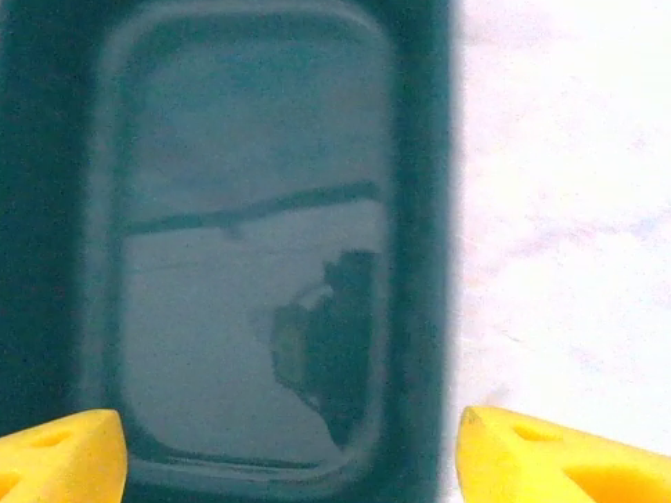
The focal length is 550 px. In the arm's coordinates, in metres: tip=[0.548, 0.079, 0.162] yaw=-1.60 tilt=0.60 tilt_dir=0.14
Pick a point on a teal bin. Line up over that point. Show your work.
Teal bin: at (38, 176)
Where the gripper would land: (324, 358)
Gap right in the image ≈ -0.115 m
Gap up in the image ≈ 0.076 m
Image right, in the arm's axes = (cos(yaw), sin(yaw)) = (cos(-1.60), sin(-1.60)) = (-0.029, -1.000)
Image up, in the arm's axes = (-sin(yaw), cos(yaw)) = (1.000, -0.029)
Move = gap right × image right + gap up × image up = -0.115 × (-0.029, -1.000) + 0.076 × (1.000, -0.029) = (0.079, 0.113) m
Target = tip + move = (0.548, 0.079) + (0.079, 0.113) = (0.627, 0.192) m
Length of the move = √(0.079² + 0.113²) = 0.138 m
Lined up to begin with (within 0.02 m)? 0.138 ≥ 0.02, so no
